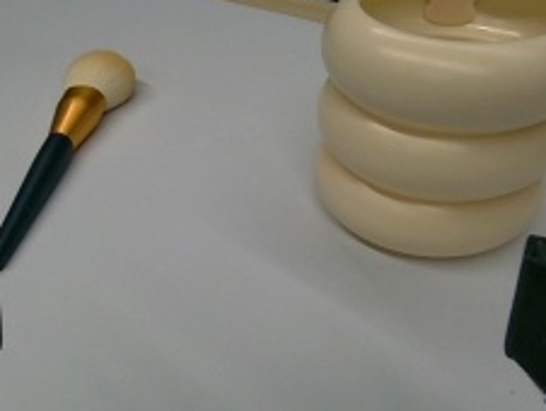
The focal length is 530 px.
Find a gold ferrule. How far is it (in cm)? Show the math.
Pixel: (80, 107)
Endpoints: (59, 102), (96, 124)
Apparent span = √((96 − 59)² + (124 − 102)²) = 43 px
True span ≈ 2.7 cm
Distance = focal length × true span ÷ apparent span = 530 × 2.7 ÷ 43 = 33.3 cm
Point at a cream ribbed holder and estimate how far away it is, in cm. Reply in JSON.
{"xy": [465, 44], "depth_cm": 17.9}
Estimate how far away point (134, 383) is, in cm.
20.0
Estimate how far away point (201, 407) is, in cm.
19.0
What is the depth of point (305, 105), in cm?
33.7
